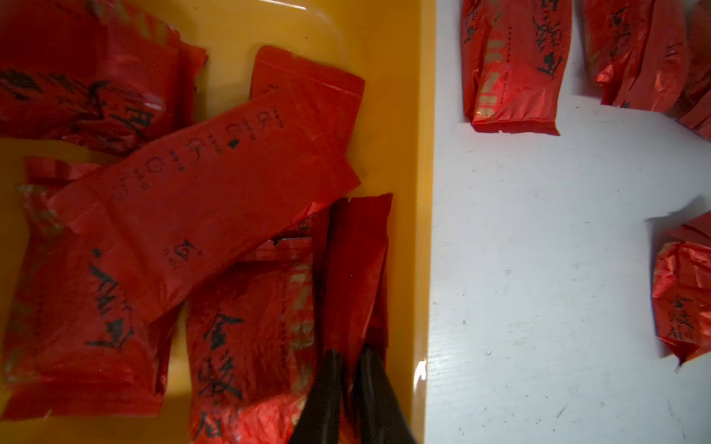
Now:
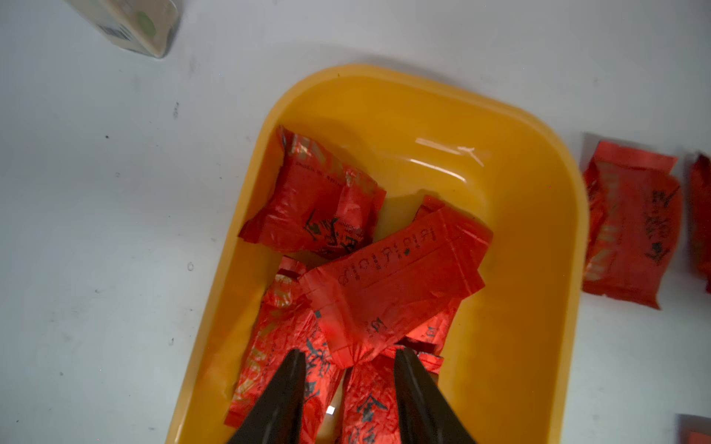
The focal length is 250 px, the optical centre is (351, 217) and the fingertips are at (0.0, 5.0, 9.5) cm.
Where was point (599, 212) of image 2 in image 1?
[483, 29]
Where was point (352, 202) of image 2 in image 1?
[122, 51]
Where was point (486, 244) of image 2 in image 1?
[357, 96]
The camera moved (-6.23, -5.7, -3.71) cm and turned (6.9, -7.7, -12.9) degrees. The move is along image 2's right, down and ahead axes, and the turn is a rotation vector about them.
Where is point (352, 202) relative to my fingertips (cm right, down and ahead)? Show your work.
Same point in image 1: (122, 51)
Lens distortion: small
With the camera's turn undone = (122, 51) rotated by (-6.9, 7.7, 12.9) degrees = (222, 69)
Shift in y = 69 − 202 = -133 px
Pixels from centre = 69 − 217 = -148 px
Depth = (focal length × move down − pixels from centre × move ahead) ÷ shift = (250 × (-5.7) − (-148) × (-3.71)) ÷ (-133) = (-1425 − 549.08) ÷ (-133) = -1974.08 ÷ (-133) = 14.8 cm
Right of the camera = (x − centre x) × depth ÷ focal length = (352 − 351) × 14.8 ÷ 250 = 0.1 cm
Down from the camera = (y − centre y) × depth ÷ focal length = (202 − 217) × 14.8 ÷ 250 = -0.9 cm
Offset = (right, down, depth) − fingertips = (0.1, -0.9, 14.8) − (0.0, 5.0, 9.5) = (0.1, -5.9, 5.3) cm
Between the fingers? no
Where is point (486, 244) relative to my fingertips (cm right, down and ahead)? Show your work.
Same point in image 1: (357, 96)
Lens distortion: small
With the camera's turn undone = (357, 96) rotated by (-6.9, 7.7, 12.9) degrees = (413, 137)
Shift in y = 137 − 244 = -107 px
Pixels from centre = 137 − 217 = -80 px
Depth = (focal length × move down − pixels from centre × move ahead) ÷ shift = (250 × (-5.7) − (-80) × (-3.71)) ÷ (-107) = (-1425 − 296.8) ÷ (-107) = -1721.8 ÷ (-107) = 16.1 cm
Right of the camera = (x − centre x) × depth ÷ focal length = (486 − 351) × 16.1 ÷ 250 = 8.7 cm
Down from the camera = (y − centre y) × depth ÷ focal length = (244 − 217) × 16.1 ÷ 250 = 1.7 cm
Offset = (right, down, depth) − fingertips = (8.7, 1.7, 16.1) − (0.0, 5.0, 9.5) = (8.7, -3.3, 6.6) cm
Between the fingers? no
